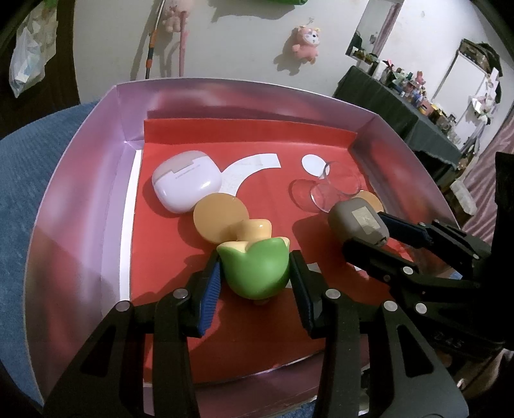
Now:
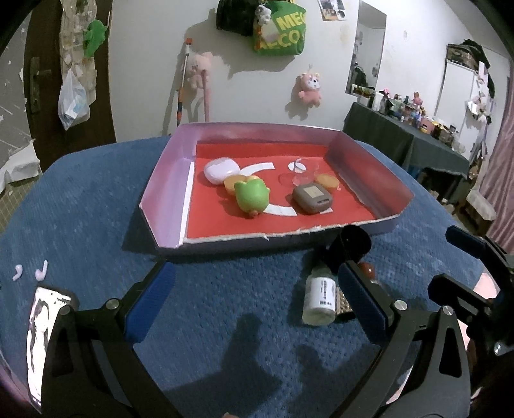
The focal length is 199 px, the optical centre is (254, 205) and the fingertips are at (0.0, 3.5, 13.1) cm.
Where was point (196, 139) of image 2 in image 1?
[146, 108]
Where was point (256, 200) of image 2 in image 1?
[269, 286]
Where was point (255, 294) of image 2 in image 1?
out of view
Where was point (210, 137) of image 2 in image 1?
[172, 104]
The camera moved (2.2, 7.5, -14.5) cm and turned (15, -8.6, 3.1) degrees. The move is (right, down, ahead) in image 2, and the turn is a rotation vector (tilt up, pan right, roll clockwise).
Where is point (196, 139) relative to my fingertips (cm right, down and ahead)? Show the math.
Match in image 1: (146, 108)
Lens distortion: too large to triangulate
Estimated depth ≈ 32.6 cm
Right of the camera ≈ -10.3 cm
Down from the camera ≈ -11.6 cm
Offset = (right, down, depth) − fingertips = (-10.3, -11.6, 32.6) − (0.0, 3.5, 13.1) = (-10.3, -15.1, 19.5) cm
Between the fingers? no
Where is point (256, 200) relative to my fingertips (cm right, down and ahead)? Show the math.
Match in image 1: (269, 286)
Lens distortion: small
Corrected for the turn = (269, 286) rotated by (-15, 8.6, -3.1) degrees = (312, 357)
Disparity in y = 357 − 200 = 157 px
Pixels from centre = 357 − 205 = 152 px
Depth = (focal length × move down − pixels from centre × move ahead) ÷ disparity = (199 × 7.5 − 152 × (-14.5)) ÷ 157 = (1492.5 − (-2204)) ÷ 157 = 3696.5 ÷ 157 = 23.5 cm
Right of the camera = (x − centre x) × depth ÷ focal length = (256 − 254) × 23.5 ÷ 199 = 0.2 cm
Down from the camera = (y − centre y) × depth ÷ focal length = (200 − 205) × 23.5 ÷ 199 = -0.6 cm
Offset = (right, down, depth) − fingertips = (0.2, -0.6, 23.5) − (0.0, 3.5, 13.1) = (0.2, -4.1, 10.4) cm
Between the fingers? no
